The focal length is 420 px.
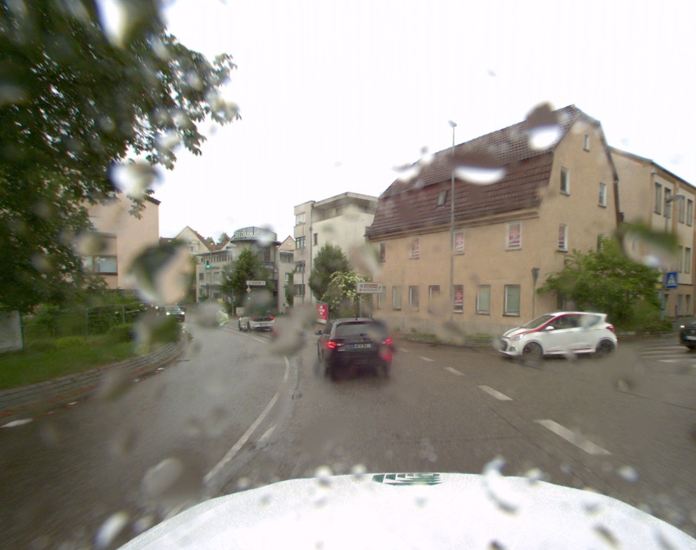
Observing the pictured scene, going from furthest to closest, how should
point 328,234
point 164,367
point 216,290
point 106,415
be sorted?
point 216,290 > point 328,234 > point 164,367 > point 106,415

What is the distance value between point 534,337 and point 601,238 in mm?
11056

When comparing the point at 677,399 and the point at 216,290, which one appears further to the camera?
the point at 216,290

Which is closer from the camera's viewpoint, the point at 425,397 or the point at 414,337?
the point at 425,397

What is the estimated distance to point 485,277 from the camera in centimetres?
2079

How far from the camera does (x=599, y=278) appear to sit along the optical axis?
17397 millimetres

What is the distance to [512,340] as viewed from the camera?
12.6 m

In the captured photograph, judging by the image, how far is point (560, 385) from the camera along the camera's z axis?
7.88 m

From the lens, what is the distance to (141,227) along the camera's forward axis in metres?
33.4

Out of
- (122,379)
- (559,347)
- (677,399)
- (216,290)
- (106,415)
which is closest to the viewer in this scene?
(677,399)

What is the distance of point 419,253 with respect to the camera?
25.2 metres

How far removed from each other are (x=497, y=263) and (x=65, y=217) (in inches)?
687

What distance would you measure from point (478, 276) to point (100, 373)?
54.7ft

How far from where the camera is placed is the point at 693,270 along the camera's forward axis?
29972 millimetres

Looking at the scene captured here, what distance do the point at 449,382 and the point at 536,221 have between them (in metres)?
12.6

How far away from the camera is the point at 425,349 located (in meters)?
16.4

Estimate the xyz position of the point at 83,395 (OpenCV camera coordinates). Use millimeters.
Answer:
(-5430, 2515, 9285)

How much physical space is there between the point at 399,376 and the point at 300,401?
2902 millimetres

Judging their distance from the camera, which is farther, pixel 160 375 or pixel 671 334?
pixel 671 334

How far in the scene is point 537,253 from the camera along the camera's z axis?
18.3 meters

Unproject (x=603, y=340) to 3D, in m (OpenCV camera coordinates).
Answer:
(8.07, 2.00, 12.06)

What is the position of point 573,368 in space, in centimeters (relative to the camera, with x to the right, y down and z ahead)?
(595, 239, 1007)

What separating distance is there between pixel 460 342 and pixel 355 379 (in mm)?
8797
